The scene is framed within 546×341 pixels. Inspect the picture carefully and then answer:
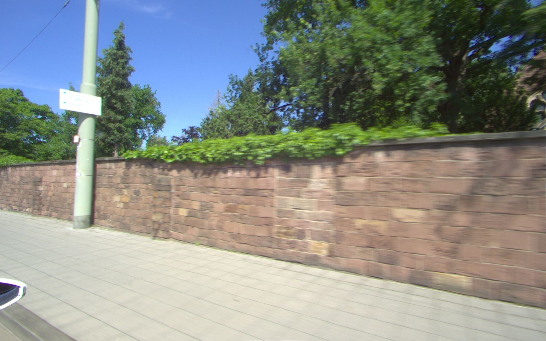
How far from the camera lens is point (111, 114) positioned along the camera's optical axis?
1870cm

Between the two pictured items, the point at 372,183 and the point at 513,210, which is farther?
the point at 372,183

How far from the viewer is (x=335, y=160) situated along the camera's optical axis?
4418mm

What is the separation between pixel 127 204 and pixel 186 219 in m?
2.28

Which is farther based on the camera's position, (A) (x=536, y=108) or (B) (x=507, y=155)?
(A) (x=536, y=108)

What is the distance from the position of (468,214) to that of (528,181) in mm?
694

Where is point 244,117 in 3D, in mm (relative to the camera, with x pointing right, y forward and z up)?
(-1539, 14733, 2973)

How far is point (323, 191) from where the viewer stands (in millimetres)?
4515

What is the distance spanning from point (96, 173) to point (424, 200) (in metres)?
8.66

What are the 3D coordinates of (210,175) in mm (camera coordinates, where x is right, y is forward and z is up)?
(-1328, 5859, 1)

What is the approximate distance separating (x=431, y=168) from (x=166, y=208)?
552 cm

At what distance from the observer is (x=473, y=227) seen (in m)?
3.45

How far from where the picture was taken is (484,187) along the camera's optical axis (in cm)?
342

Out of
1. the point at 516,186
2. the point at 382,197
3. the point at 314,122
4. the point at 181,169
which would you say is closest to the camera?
the point at 516,186

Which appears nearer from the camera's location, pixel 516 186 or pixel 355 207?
pixel 516 186

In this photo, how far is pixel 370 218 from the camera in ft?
13.4

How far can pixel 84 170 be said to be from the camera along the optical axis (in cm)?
863

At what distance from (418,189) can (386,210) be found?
1.63ft

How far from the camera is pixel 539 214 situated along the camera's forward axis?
3.04 meters

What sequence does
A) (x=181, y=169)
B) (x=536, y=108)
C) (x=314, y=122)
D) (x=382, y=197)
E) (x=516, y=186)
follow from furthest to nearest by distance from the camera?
(x=536, y=108) → (x=314, y=122) → (x=181, y=169) → (x=382, y=197) → (x=516, y=186)

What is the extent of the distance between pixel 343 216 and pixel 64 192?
964 centimetres

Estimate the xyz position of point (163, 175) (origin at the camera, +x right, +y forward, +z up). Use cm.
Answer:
(-263, 671, 0)

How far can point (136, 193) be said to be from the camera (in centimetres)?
721
